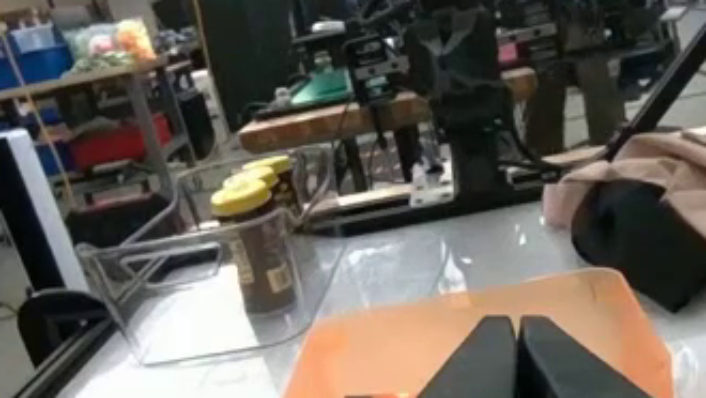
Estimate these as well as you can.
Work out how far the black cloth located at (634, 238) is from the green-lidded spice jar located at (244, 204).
31.4 cm
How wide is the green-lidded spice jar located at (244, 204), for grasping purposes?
4.8 cm
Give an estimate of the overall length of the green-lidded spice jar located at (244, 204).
11.8 cm
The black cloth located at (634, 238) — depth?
51.8 cm
